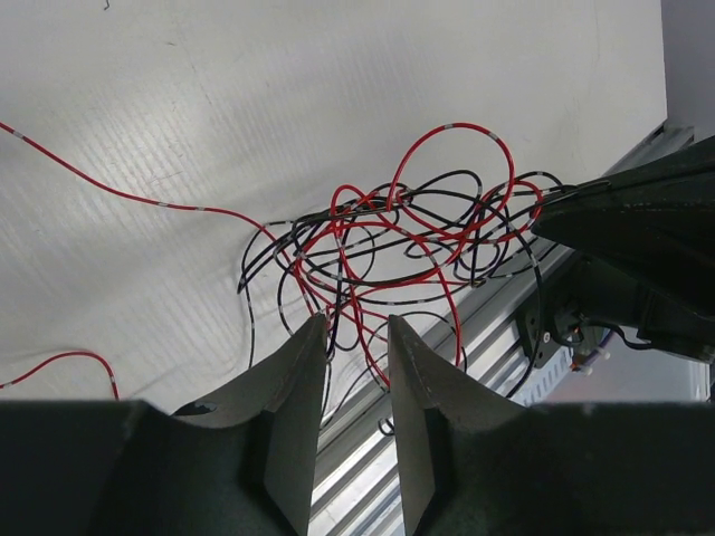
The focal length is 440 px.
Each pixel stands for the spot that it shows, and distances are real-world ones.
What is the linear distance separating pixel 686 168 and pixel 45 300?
0.851 ft

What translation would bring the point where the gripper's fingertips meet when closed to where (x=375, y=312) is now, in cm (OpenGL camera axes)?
(2.1, -0.5, -14.7)

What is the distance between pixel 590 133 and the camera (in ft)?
1.348

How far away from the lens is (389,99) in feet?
0.897

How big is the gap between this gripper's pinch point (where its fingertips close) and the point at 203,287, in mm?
109

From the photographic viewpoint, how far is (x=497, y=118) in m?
0.333

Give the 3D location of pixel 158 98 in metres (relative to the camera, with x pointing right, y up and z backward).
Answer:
(-0.088, 0.086, -0.202)

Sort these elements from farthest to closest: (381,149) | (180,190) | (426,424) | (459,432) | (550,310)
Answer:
1. (550,310)
2. (381,149)
3. (180,190)
4. (426,424)
5. (459,432)

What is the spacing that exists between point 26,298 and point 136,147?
8.2 cm

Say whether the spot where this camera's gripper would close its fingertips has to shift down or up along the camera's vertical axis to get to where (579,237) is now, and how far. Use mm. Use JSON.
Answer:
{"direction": "up", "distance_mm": 34}

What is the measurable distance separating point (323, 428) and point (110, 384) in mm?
134

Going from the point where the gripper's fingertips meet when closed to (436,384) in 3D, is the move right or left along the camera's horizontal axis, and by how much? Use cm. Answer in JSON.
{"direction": "right", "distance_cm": 1.9}

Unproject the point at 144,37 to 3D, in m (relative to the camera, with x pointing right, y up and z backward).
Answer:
(-0.092, 0.111, -0.195)

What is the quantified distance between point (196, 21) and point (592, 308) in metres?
0.398

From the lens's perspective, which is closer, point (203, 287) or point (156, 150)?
point (156, 150)

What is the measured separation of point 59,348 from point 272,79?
16.9 cm

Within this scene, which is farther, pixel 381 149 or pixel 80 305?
pixel 381 149

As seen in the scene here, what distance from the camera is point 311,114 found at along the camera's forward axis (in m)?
0.246

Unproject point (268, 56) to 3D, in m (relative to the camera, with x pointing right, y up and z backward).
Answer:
(-0.041, 0.119, -0.228)

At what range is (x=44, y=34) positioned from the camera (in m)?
0.176

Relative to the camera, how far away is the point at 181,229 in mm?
217

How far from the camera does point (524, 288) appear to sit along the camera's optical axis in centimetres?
38.8

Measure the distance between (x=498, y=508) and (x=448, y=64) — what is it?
0.313m

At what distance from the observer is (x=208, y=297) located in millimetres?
231

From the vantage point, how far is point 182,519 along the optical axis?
43 mm

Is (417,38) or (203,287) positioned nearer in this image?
(203,287)

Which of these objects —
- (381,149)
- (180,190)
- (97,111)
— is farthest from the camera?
(381,149)
